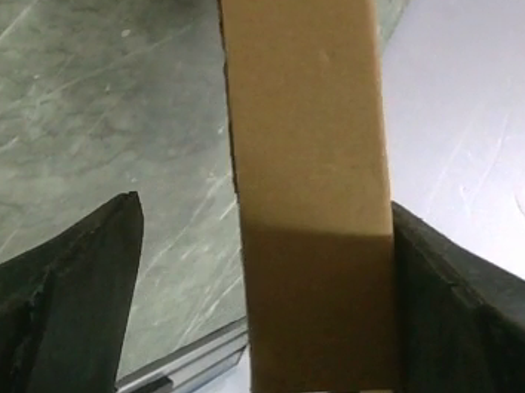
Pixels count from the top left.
How distant is the cardboard at (298, 17) from the gripper fingertips (cm)?
Answer:
5 cm.
